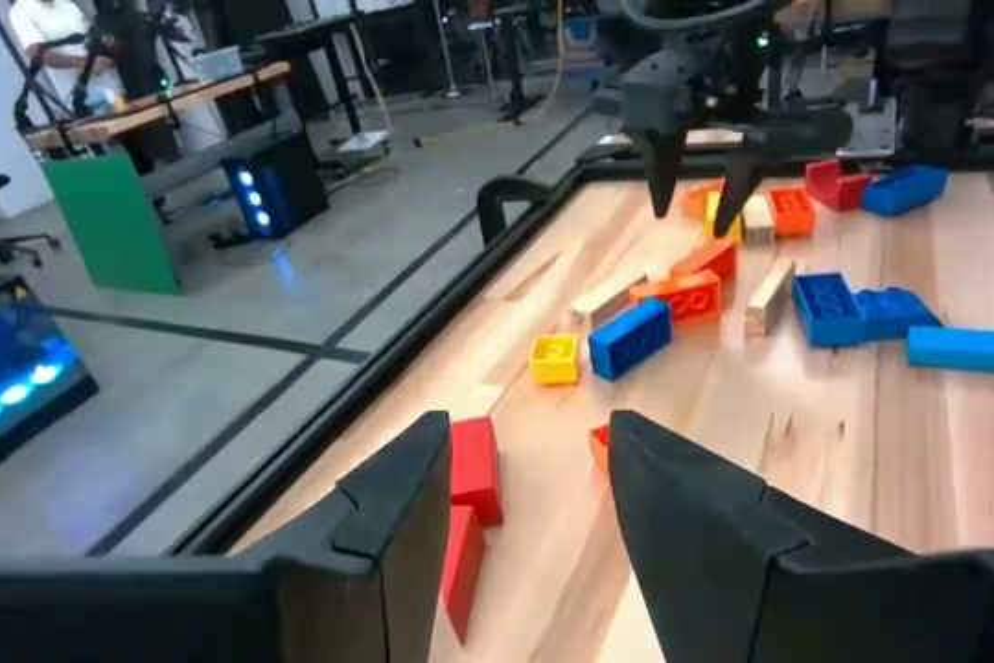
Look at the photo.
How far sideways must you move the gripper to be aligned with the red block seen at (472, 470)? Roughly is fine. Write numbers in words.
left one centimetre
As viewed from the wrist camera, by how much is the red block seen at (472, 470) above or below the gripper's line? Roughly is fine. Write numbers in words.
down thirteen centimetres
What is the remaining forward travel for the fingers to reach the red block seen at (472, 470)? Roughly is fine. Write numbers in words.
nineteen centimetres
